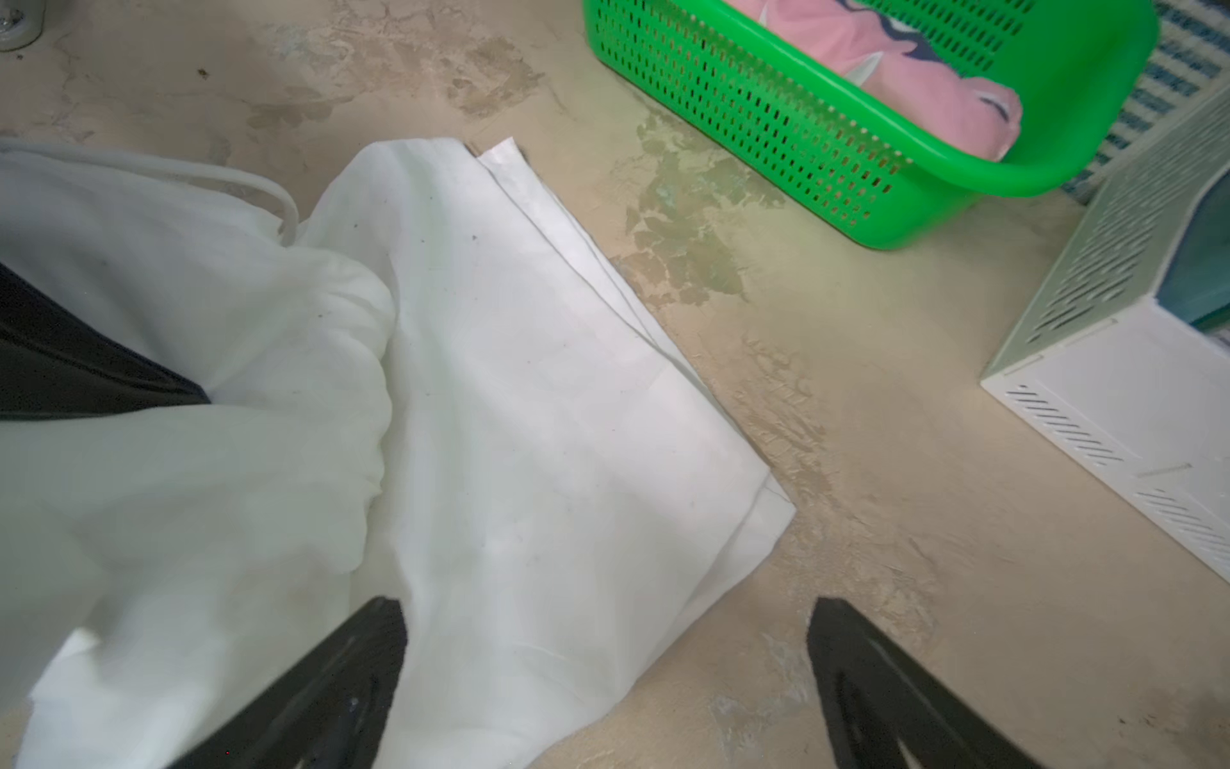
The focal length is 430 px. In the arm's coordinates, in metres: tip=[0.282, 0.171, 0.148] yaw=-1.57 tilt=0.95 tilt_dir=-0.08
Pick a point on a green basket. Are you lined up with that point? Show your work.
Green basket: at (881, 180)
Where the gripper would land if lowered vertically: (582, 626)
Error right in the image: about 0.167 m
Error up in the image: about 0.221 m
Image right, in the arm's axes = (cos(yaw), sin(yaw)) = (cos(-1.57), sin(-1.57)) = (0.001, -1.000)
Image up, in the arm's axes = (-sin(yaw), cos(yaw)) = (1.000, 0.001)
Move = error right * image right + error up * image up = 0.167 * (0.001, -1.000) + 0.221 * (1.000, 0.001) = (0.221, -0.167) m
New position = tip + move = (0.282, 0.171) + (0.221, -0.167) = (0.503, 0.004) m
Length of the move = sqrt(0.221^2 + (-0.167)^2) = 0.277 m
Lined up (within 0.02 m)? 0.277 >= 0.02, so no
